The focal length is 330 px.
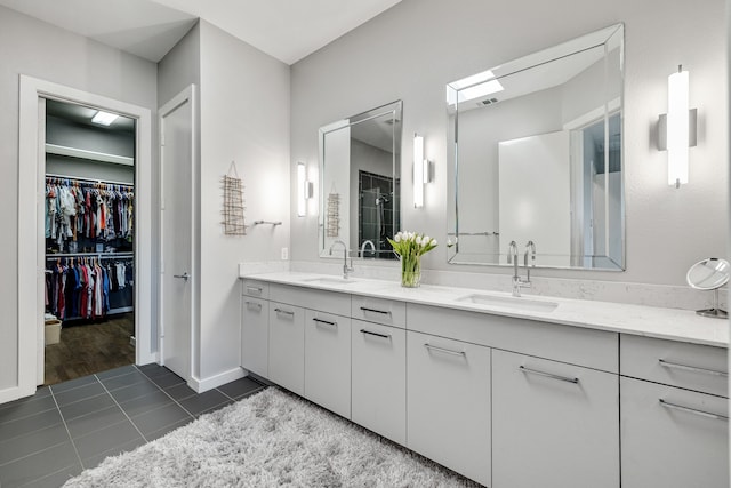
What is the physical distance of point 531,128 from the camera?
194 centimetres

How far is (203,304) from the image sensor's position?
262 centimetres

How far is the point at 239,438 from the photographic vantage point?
76.0 inches

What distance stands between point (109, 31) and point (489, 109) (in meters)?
3.11

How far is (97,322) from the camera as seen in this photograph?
15.3 ft

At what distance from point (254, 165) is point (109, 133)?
11.4ft

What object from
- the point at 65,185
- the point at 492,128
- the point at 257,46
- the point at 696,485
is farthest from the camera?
the point at 65,185

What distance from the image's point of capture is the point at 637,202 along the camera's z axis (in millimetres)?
1589

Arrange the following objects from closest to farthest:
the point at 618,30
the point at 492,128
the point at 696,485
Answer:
the point at 696,485
the point at 618,30
the point at 492,128

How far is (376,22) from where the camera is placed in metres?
2.62

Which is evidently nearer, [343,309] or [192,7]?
[343,309]

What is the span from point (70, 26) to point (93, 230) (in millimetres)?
3046

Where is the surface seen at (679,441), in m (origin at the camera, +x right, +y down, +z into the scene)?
(1.02, 0.64, 1.07)

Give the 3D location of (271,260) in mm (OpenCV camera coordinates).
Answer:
(-894, 152, 3123)

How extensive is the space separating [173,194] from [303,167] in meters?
1.18

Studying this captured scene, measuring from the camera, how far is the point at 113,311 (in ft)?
16.5

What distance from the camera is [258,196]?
3.01 metres

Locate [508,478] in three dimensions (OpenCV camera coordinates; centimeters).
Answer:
(61, 100, 140)

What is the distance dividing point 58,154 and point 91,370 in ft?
11.0

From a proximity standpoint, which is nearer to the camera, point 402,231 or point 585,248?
point 585,248

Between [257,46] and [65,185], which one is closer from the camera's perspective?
[257,46]

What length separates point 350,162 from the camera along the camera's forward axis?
2.85m

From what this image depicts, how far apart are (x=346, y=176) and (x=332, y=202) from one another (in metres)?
0.27
